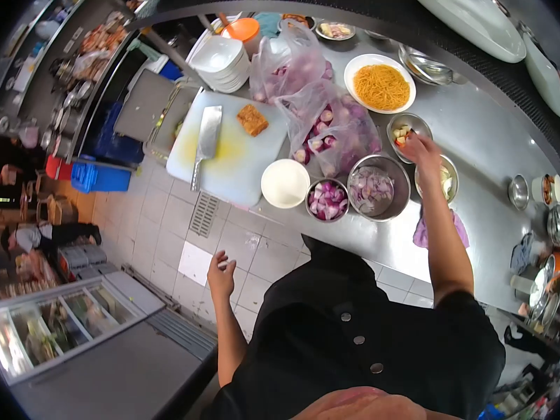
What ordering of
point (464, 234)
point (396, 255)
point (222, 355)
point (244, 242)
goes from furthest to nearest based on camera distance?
point (244, 242), point (396, 255), point (464, 234), point (222, 355)

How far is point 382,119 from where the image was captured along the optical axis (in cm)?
59.9

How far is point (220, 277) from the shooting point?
0.53m

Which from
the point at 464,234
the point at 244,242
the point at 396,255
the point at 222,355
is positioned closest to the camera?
the point at 222,355

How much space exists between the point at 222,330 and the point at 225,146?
0.56 metres

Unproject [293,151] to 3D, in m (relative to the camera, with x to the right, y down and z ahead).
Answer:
(0.040, -0.176, 0.629)

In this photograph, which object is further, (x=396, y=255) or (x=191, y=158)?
(x=396, y=255)

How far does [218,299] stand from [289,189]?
1.234 ft

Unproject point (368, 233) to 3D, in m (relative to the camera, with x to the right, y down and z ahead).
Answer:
(0.280, 0.073, 0.635)

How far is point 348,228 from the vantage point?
653 millimetres

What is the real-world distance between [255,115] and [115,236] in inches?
92.40

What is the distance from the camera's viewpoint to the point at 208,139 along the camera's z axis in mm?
693

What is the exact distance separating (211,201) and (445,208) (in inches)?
64.52

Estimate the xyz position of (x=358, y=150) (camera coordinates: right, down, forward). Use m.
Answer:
(0.228, -0.174, 0.580)

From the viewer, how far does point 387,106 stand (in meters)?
0.58

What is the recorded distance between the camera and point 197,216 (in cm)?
174.4

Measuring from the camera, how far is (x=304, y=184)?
0.66 m

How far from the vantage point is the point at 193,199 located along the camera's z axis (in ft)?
5.77

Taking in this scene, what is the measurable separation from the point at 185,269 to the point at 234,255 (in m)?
0.52

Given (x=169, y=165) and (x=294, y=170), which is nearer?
(x=294, y=170)

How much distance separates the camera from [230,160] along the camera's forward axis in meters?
0.69

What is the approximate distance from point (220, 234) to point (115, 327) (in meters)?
1.18
